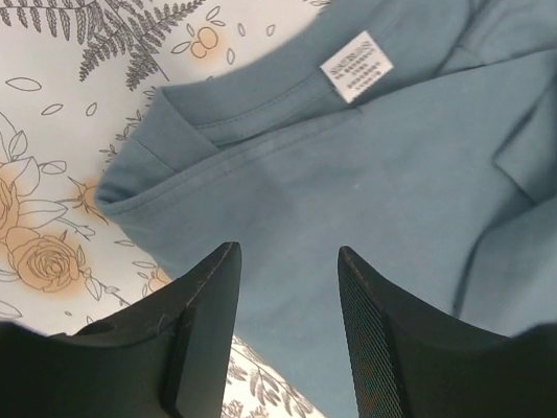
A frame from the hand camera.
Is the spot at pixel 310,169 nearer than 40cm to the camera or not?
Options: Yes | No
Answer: Yes
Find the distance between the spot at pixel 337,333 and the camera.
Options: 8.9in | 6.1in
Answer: 8.9in
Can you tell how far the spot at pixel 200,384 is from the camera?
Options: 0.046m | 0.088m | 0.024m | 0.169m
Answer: 0.088m
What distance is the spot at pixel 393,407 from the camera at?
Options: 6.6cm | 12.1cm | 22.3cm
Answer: 6.6cm
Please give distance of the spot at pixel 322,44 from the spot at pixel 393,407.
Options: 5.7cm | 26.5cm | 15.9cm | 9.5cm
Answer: 15.9cm
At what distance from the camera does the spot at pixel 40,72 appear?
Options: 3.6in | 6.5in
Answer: 6.5in
